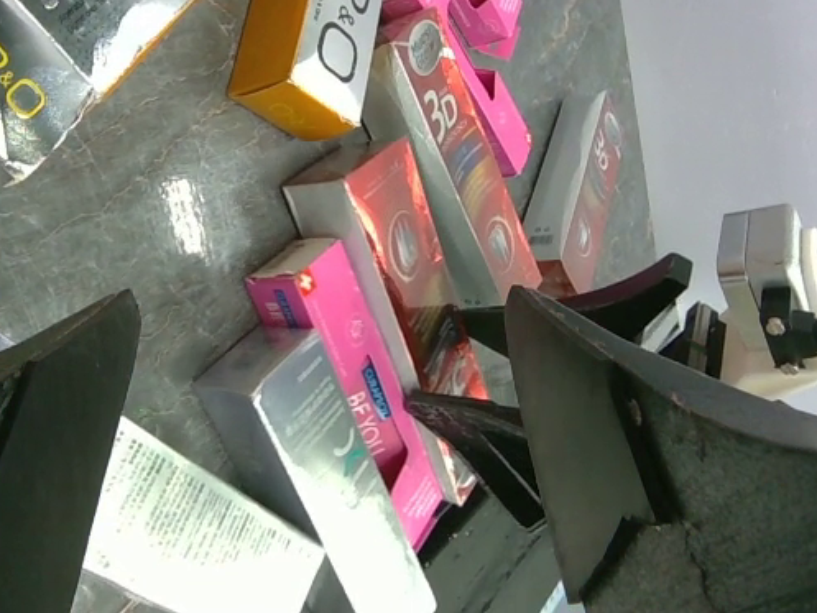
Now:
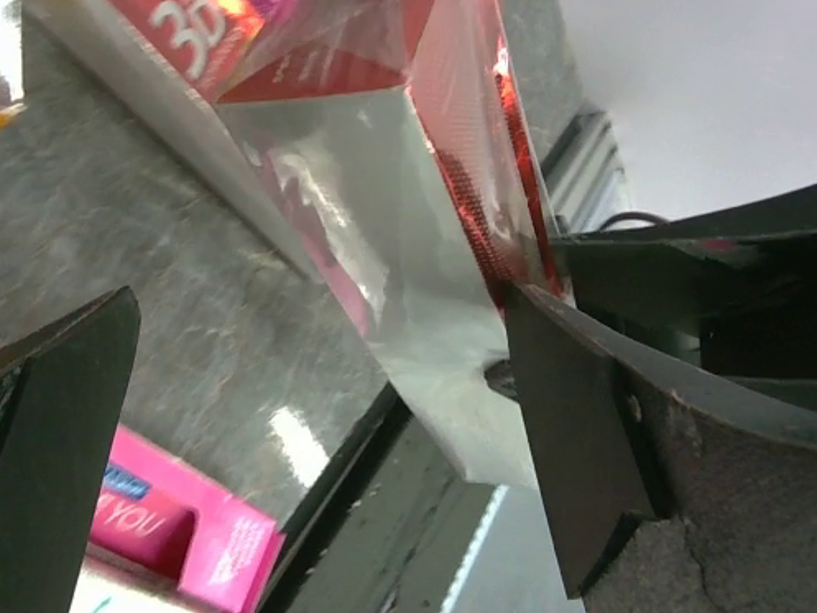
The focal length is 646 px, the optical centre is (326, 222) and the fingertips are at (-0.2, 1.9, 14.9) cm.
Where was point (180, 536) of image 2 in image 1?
[393, 463]
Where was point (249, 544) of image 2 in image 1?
[428, 498]
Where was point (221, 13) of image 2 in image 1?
[456, 109]
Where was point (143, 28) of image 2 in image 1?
[420, 101]
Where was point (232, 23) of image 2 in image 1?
[461, 118]
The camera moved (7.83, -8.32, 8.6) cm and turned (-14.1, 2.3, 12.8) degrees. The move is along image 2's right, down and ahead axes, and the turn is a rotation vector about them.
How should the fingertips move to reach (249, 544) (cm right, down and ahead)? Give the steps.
In image 1: (428, 498)
Lens distortion: small
Corrected for the turn = (428, 498) rotated by (14.1, -2.3, -12.8) degrees = (433, 301)
Shift in y = 301 - 544 = -243 px
Pixels from centre = 301 - 222 = 79 px
Depth = (focal length * move down - pixels from centre * move ahead) / shift = (646 * (-8.32) - 79 * 8.6) / (-243) = (-5374.72 - 679.4) / (-243) = -6054.12 / (-243) = 24.9 cm
Right of the camera = (x - centre x) * depth / focal length = (249 - 326) * 24.9 / 646 = -3.0 cm
Down from the camera = (y - centre y) * depth / focal length = (544 - 222) * 24.9 / 646 = 12.4 cm
Offset = (right, down, depth) - fingertips = (-3.0, 12.4, 24.9) - (-0.2, 1.9, 14.9) = (-2.8, 10.5, 10.0) cm
Between the fingers? no
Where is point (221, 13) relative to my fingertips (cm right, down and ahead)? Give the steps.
In image 1: (456, 109)
Lens distortion: small
Corrected for the turn = (456, 109) rotated by (14.1, -2.3, -12.8) degrees = (390, -89)
Shift in x = 390 - 221 = 169 px
Pixels from centre = 390 - 326 = 64 px
Depth = (focal length * move right - pixels from centre * move ahead) / shift = (646 * 7.83 - 64 * 8.6) / 169 = (5058.18 - 550.4) / 169 = 4507.78 / 169 = 26.7 cm
Right of the camera = (x - centre x) * depth / focal length = (221 - 326) * 26.7 / 646 = -4.3 cm
Down from the camera = (y - centre y) * depth / focal length = (13 - 222) * 26.7 / 646 = -8.6 cm
Offset = (right, down, depth) - fingertips = (-4.3, -8.6, 26.7) - (-0.2, 1.9, 14.9) = (-4.1, -10.5, 11.8) cm
Between the fingers? no
